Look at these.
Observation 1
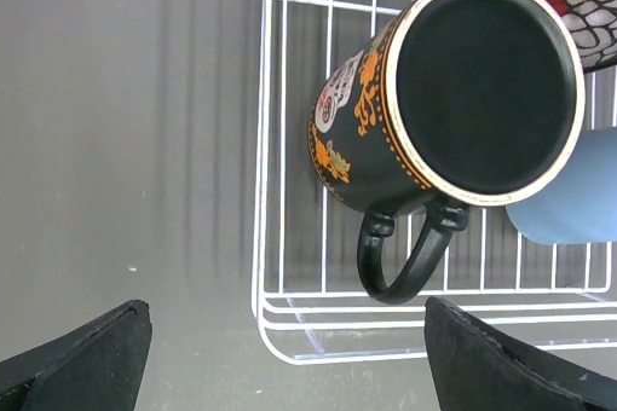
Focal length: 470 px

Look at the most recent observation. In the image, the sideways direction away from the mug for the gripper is left.
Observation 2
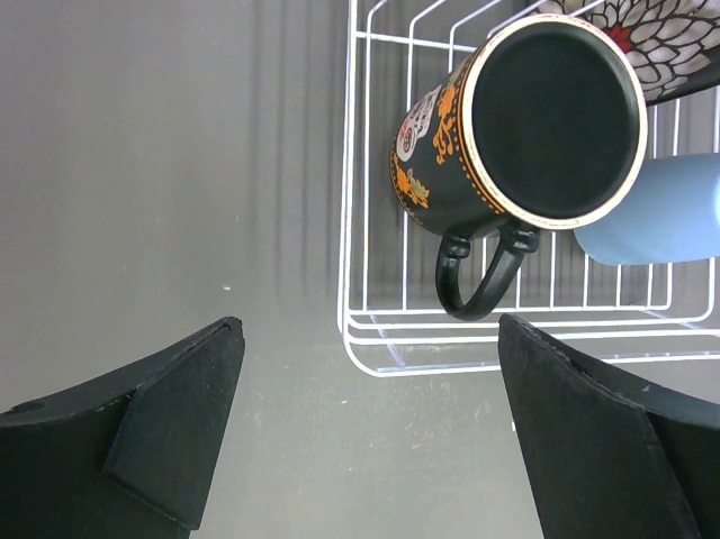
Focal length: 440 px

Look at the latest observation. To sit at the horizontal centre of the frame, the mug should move left.
